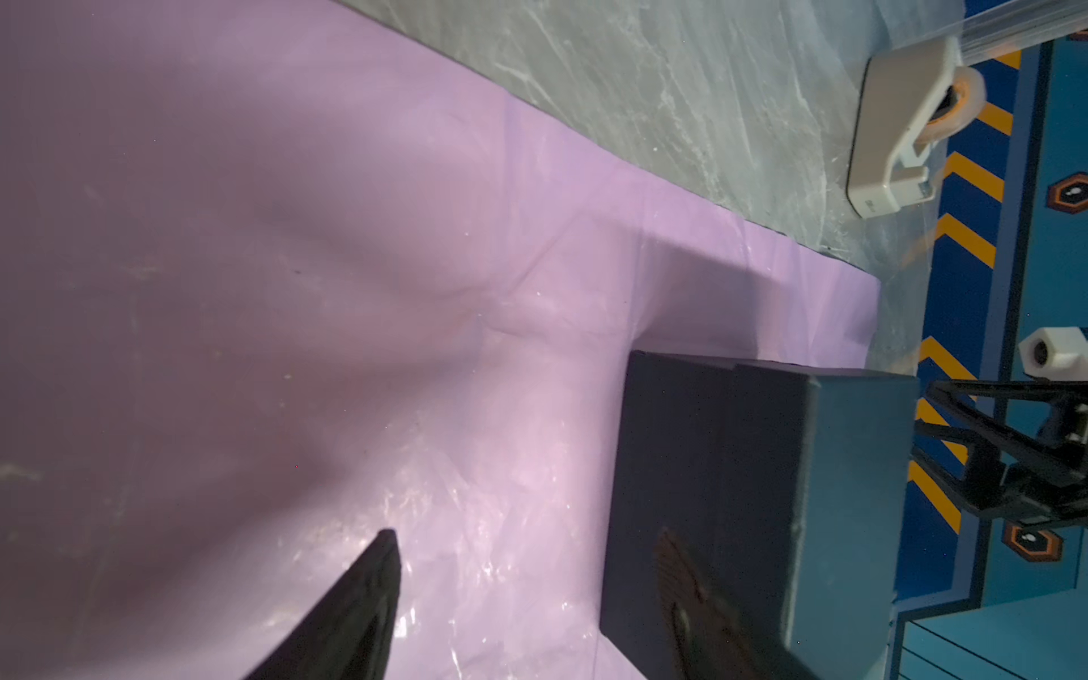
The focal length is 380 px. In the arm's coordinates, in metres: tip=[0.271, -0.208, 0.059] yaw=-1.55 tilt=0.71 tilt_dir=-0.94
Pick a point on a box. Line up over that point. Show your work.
Box: at (735, 471)
Where the gripper would land: (448, 481)
Gap right in the picture: about 0.083 m
Gap up in the picture: about 0.002 m
Picture right, in the arm's axes = (cos(yaw), sin(yaw)) = (cos(-1.55), sin(-1.55)) = (0.021, -1.000)
Picture up, in the arm's axes = (-sin(yaw), cos(yaw)) = (1.000, 0.021)
Move = gap right * picture right + gap up * picture up = 0.083 * (0.021, -1.000) + 0.002 * (1.000, 0.021) = (0.004, -0.083) m
Goal = tip + move = (0.271, -0.208) + (0.004, -0.083) = (0.275, -0.291) m
Length of the move = sqrt(0.004^2 + (-0.083)^2) = 0.083 m
Already lined up (within 0.02 m)? 0.083 >= 0.02, so no
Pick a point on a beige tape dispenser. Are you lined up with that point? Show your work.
Beige tape dispenser: at (893, 128)
Where the gripper would land: (448, 481)
Gap right in the picture: about 0.358 m
Gap up in the picture: about 0.183 m
Picture right, in the arm's axes = (cos(yaw), sin(yaw)) = (cos(-1.55), sin(-1.55)) = (0.021, -1.000)
Picture up, in the arm's axes = (-sin(yaw), cos(yaw)) = (1.000, 0.021)
Move = gap right * picture right + gap up * picture up = 0.358 * (0.021, -1.000) + 0.183 * (1.000, 0.021) = (0.191, -0.354) m
Goal = tip + move = (0.271, -0.208) + (0.191, -0.354) = (0.462, -0.562) m
Length of the move = sqrt(0.191^2 + (-0.354)^2) = 0.402 m
Lined up (within 0.02 m)? 0.402 >= 0.02, so no
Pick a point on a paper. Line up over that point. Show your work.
Paper: at (352, 236)
Where the gripper would land: (448, 481)
Gap right in the picture: about -0.027 m
Gap up in the picture: about 0.076 m
Picture right, in the arm's axes = (cos(yaw), sin(yaw)) = (cos(-1.55), sin(-1.55)) = (0.021, -1.000)
Picture up, in the arm's axes = (-sin(yaw), cos(yaw)) = (1.000, 0.021)
Move = gap right * picture right + gap up * picture up = -0.027 * (0.021, -1.000) + 0.076 * (1.000, 0.021) = (0.075, 0.029) m
Goal = tip + move = (0.271, -0.208) + (0.075, 0.029) = (0.346, -0.179) m
Length of the move = sqrt(0.075^2 + 0.029^2) = 0.080 m
Already lined up (within 0.02 m)? 0.080 >= 0.02, so no
